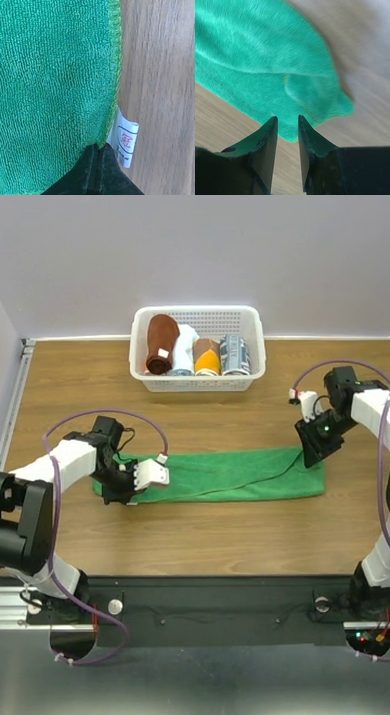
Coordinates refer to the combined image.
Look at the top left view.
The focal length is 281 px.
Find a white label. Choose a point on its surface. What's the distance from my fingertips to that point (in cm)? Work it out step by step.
Where the fingertips would meet: at (100, 150), depth ≈ 14.9 cm
White label: at (126, 139), depth ≈ 14.8 cm
Ahead = object depth - fingertip depth = 14.8 - 14.9 = -0.1 cm
Right of the fingertips ≈ 1.4 cm
Down from the fingertips ≈ -0.6 cm
Straight-line distance = sqrt(ahead^2 + right^2 + down^2) = sqrt((-0.1)^2 + 1.4^2 + (-0.6)^2) = 1.5 cm
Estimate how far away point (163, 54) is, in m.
0.129
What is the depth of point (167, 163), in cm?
15.8
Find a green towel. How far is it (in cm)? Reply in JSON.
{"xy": [1, 66], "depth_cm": 12.9}
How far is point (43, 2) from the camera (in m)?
0.116
